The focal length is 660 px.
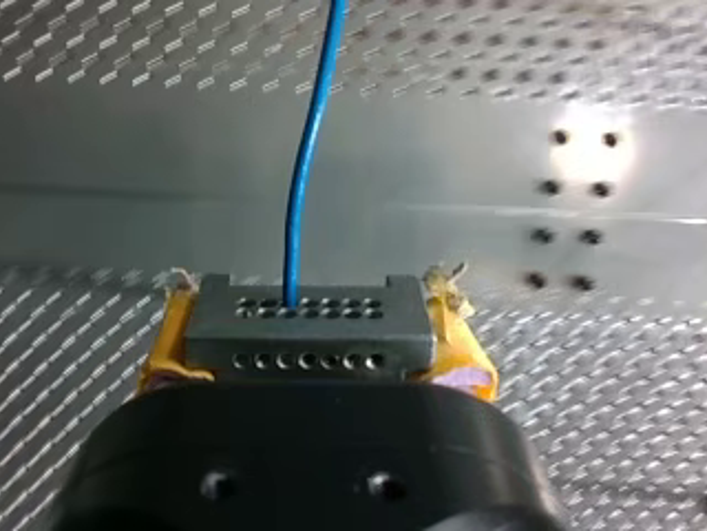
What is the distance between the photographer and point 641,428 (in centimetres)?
49.6

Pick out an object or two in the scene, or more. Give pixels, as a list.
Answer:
- connector (310,341)

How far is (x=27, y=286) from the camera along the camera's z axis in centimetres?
43.6

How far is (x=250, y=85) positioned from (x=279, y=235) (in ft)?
0.31

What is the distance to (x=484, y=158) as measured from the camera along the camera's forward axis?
1.422 ft

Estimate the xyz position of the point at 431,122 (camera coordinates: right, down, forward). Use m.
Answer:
(0.049, -0.089, 0.424)

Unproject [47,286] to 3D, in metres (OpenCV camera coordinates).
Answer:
(-0.206, 0.014, 0.436)

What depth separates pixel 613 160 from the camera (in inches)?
17.50

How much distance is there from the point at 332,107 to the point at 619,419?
0.30m

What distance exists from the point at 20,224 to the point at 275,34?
0.673 ft

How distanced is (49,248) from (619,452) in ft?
1.41

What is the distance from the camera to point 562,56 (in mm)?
417

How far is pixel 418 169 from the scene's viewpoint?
1.434ft

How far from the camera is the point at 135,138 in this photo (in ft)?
1.36

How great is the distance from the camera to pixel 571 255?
46.2 cm
